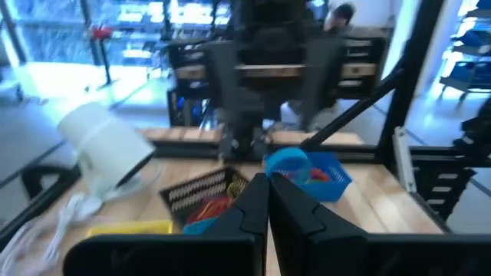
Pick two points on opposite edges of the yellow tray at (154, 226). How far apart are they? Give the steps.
Actual size ~ 11.4 cm
Opposite edges: (89, 229), (171, 226)
Apparent size = sqrt((171 - 89)**2 + (229 - 226)**2) = 82 px
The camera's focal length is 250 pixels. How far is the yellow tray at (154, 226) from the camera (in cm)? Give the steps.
Distance = focal length * actual size / apparent size = 250 * 11.4 / 82 = 34.8 cm
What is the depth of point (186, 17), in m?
3.787
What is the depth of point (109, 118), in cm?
46.0
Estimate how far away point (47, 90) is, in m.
3.581
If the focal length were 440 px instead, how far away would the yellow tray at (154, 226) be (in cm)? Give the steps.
Distance = focal length * actual size / apparent size = 440 * 11.4 / 82 = 61.2 cm
